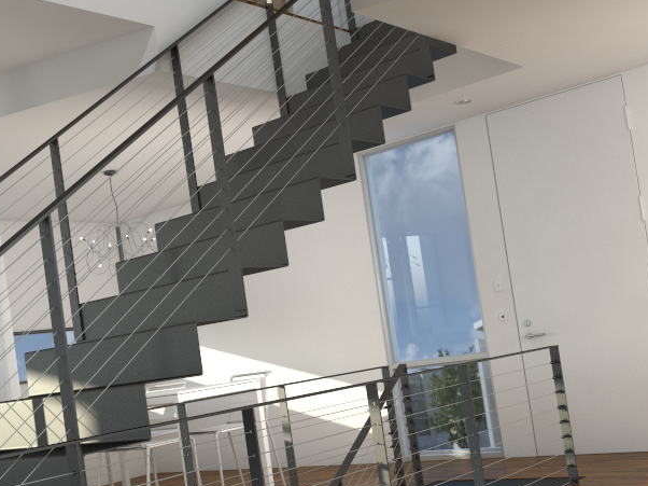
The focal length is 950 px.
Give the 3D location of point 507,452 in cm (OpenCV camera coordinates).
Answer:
(118, 134, 608)

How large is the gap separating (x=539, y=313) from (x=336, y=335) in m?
1.60

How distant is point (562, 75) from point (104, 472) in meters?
4.78

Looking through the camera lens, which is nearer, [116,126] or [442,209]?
[116,126]

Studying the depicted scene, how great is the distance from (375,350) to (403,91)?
9.35 feet

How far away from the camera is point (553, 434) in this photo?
5.89 meters

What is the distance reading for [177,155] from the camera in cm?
609

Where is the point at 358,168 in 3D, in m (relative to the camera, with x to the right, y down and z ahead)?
(0.25, -0.52, 6.81)

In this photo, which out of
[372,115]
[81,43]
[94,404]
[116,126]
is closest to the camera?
[94,404]

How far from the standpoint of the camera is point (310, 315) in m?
7.07

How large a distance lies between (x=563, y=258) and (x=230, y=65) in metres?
2.42

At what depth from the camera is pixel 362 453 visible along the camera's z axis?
678 centimetres

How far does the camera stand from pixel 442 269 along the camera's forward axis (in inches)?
254

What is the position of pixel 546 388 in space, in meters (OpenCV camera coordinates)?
(1.38, 0.91, 5.92)

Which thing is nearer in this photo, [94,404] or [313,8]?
[94,404]

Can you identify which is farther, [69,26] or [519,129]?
[519,129]

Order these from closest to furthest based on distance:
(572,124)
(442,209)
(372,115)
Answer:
(372,115) < (572,124) < (442,209)

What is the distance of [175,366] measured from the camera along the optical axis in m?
3.01

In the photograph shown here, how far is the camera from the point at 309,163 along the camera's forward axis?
3.94 meters

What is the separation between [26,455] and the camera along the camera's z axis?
110 inches

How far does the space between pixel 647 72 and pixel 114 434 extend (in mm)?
4137

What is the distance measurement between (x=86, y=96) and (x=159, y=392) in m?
2.09

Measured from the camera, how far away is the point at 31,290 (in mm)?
7524
